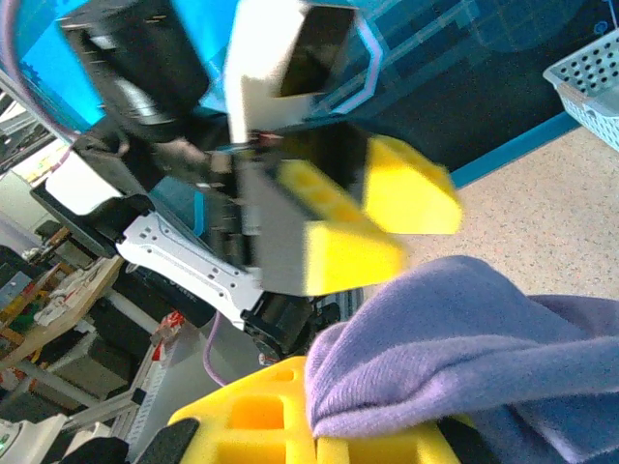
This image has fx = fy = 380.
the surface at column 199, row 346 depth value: 0.807 meters.
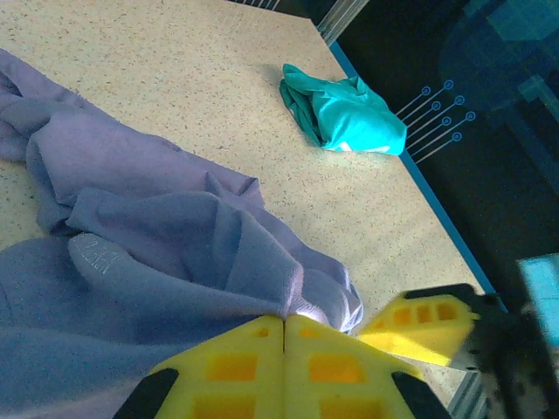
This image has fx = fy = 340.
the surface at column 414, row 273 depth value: 0.520 meters.
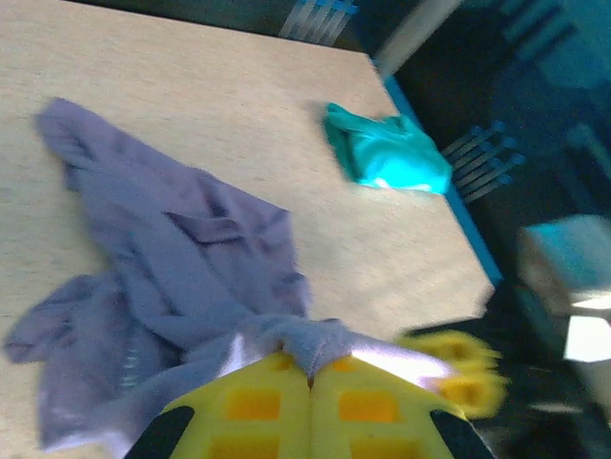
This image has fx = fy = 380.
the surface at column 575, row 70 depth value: 0.591 meters.
